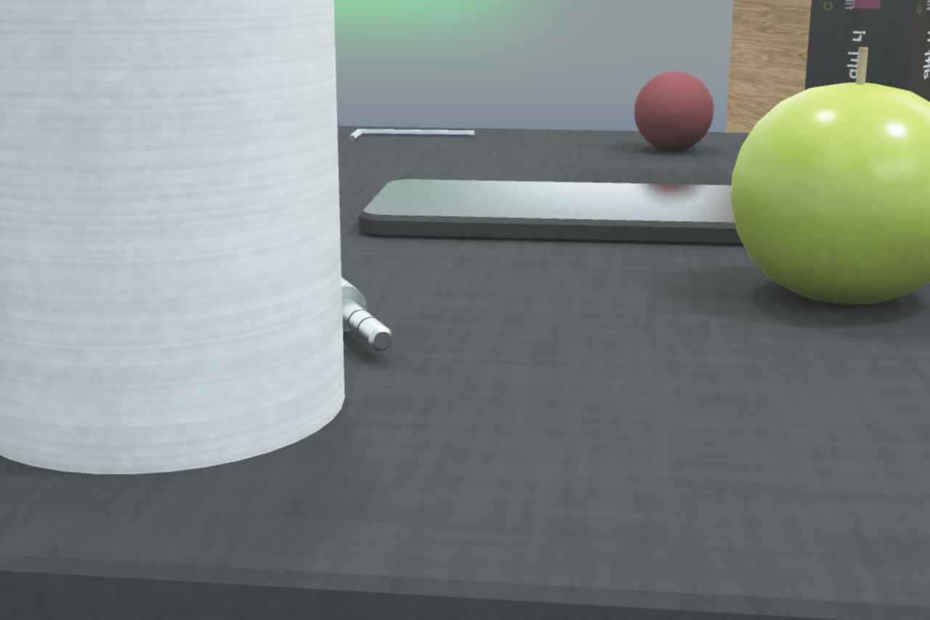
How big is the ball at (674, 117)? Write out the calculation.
Physical span ≈ 3.9 cm
Edge pixels: (674, 71), (674, 150)
Span in pixels = 150 - 71 = 79 px
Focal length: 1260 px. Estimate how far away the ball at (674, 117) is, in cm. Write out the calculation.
Distance = focal length * physical span / span in pixels = 1260 * 3.9 / 79 = 62.2 cm
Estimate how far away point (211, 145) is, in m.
0.23
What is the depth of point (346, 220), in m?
0.48
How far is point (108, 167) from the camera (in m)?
0.23
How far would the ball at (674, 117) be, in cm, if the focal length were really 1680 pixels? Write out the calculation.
Distance = focal length * physical span / span in pixels = 1680 * 3.9 / 79 = 82.9 cm
